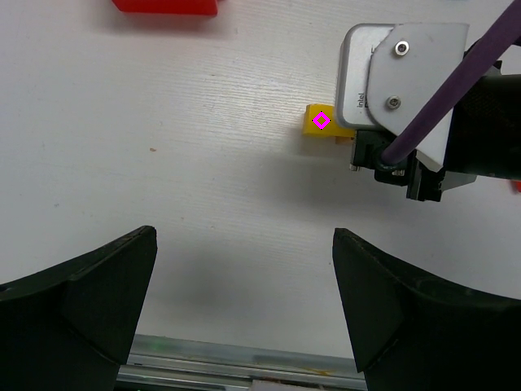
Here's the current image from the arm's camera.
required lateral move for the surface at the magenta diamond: Right
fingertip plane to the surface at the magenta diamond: 6.3 inches
